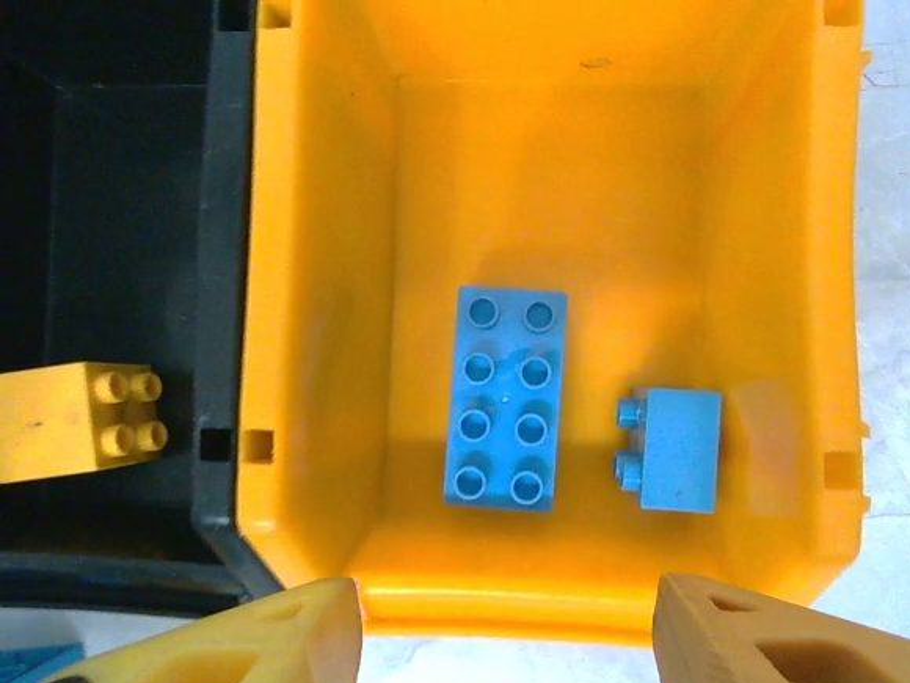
Query: To get to the yellow-orange rectangular plastic bin @ [783, 237] in this view, which way must the black bin @ [141, 203] slide, left or right?
Result: right
Query: Does a forward move of 150 mm leave the gripper's fingertips short of the yellow-orange rectangular plastic bin @ [783, 237]?
Result: nope
Query: i need to know: does the yellow-orange rectangular plastic bin @ [783, 237] go farther from the camera or closer to the camera when it's moved to the black bin @ [141, 203]?
Result: farther
